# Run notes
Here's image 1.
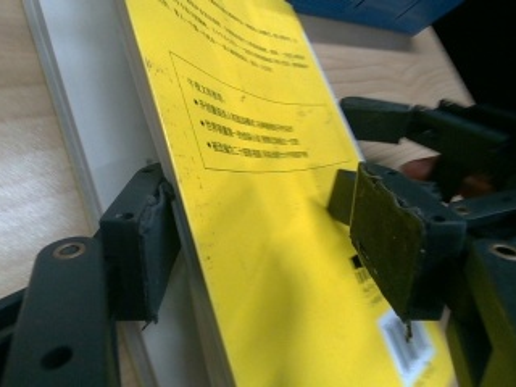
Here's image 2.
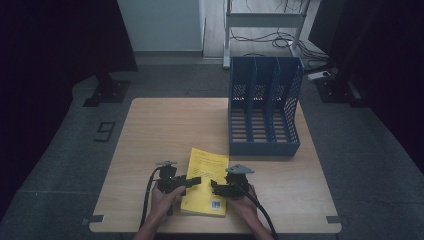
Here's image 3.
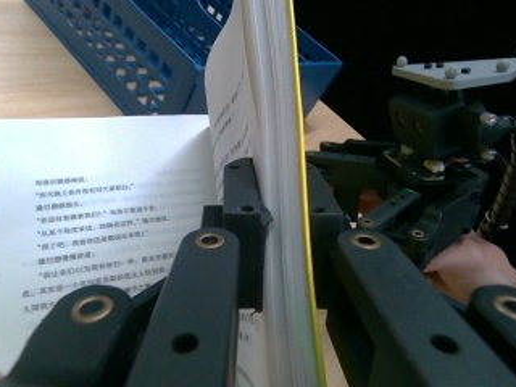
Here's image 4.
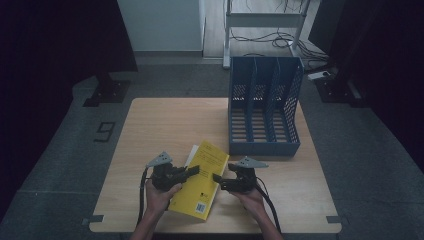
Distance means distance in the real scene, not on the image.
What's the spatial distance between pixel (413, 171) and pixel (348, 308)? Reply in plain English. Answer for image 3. About 6in.
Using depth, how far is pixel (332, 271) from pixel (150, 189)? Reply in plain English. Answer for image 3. Somewhere around 5in.
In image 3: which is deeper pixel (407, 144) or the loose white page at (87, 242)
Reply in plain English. Pixel (407, 144).
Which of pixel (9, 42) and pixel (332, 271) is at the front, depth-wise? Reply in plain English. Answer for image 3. That would be pixel (332, 271).
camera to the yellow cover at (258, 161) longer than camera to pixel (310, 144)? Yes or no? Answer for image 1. No.
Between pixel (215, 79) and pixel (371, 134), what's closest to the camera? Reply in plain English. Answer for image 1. Pixel (215, 79) is closer to the camera.
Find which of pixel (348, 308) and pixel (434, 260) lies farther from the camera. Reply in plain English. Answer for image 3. It's pixel (434, 260).
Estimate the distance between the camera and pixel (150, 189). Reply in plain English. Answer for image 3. It's roughly 7in from the lens.
